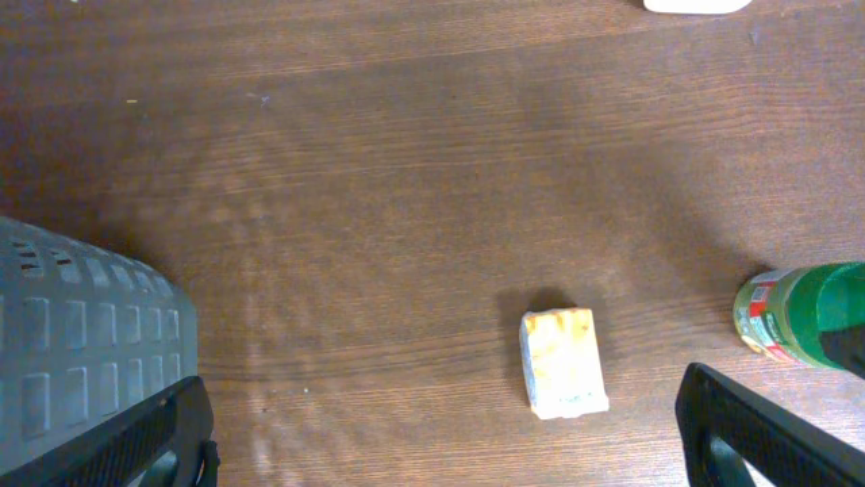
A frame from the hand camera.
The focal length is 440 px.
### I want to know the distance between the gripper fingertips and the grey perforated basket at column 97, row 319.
235mm

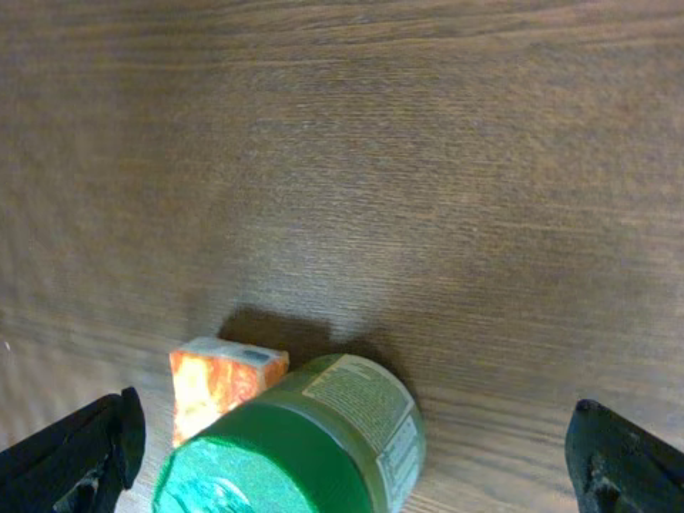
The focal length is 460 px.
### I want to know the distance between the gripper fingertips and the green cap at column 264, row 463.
40mm

